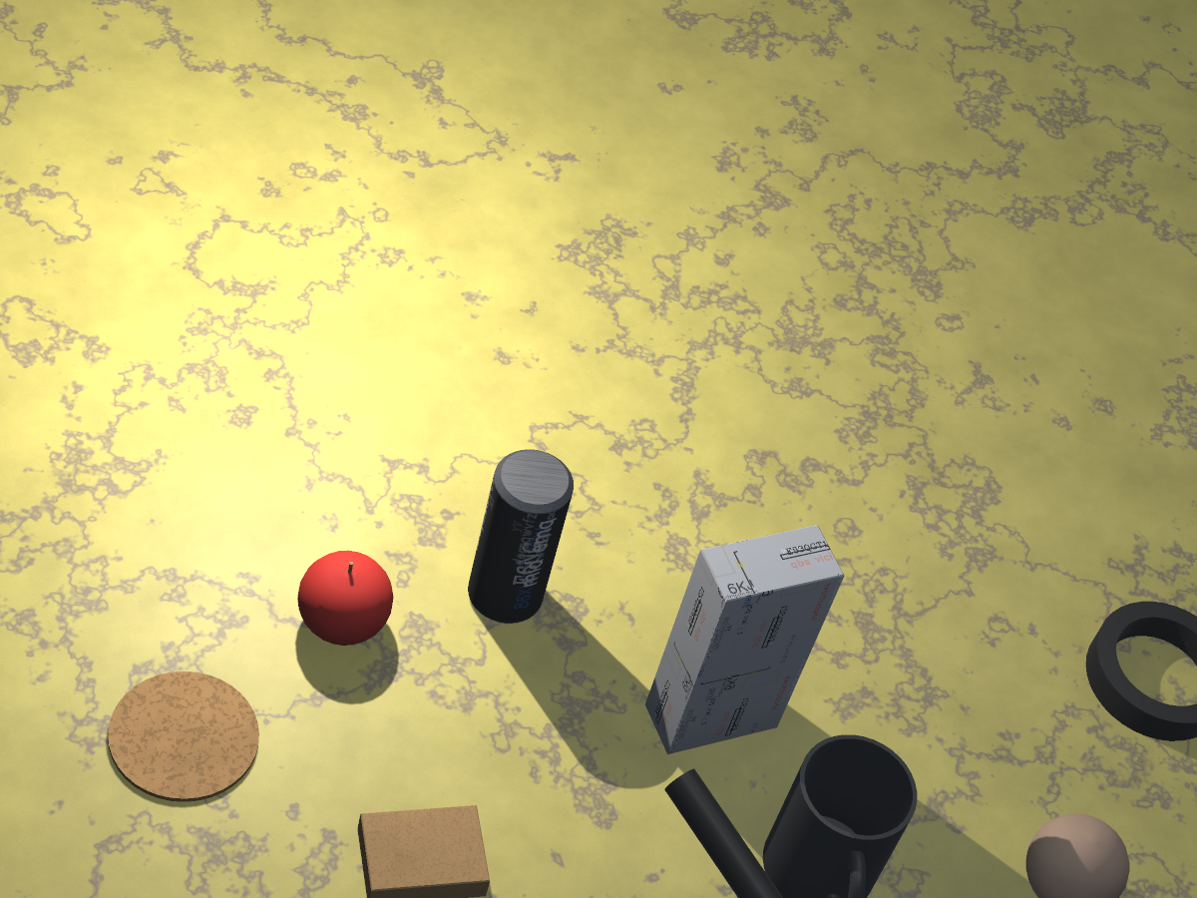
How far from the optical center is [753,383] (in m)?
1.78

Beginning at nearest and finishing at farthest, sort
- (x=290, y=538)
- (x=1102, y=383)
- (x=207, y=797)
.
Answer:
(x=207, y=797) → (x=290, y=538) → (x=1102, y=383)

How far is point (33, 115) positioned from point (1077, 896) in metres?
0.99

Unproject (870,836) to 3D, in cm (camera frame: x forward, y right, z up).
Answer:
(142.6, 16.8, -23.9)

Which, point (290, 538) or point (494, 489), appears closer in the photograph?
point (494, 489)

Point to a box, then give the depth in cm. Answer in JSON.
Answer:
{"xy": [423, 853], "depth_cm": 145.2}

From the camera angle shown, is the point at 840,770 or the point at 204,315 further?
the point at 204,315

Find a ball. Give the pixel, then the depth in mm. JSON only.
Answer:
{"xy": [1077, 859], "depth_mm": 1488}

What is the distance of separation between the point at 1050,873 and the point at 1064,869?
1.0 cm

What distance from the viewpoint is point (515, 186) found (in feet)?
6.15

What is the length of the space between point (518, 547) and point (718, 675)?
158 millimetres

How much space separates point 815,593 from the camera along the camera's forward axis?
4.769 ft

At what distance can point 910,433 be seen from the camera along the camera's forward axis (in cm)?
178.1

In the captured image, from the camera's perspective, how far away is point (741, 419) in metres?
1.76

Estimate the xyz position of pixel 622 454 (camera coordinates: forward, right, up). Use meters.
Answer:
(1.716, 0.018, -0.004)

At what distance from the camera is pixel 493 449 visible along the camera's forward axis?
66.78 inches

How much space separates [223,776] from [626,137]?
2.317 ft

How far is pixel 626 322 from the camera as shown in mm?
1801

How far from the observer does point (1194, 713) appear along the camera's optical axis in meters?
1.63
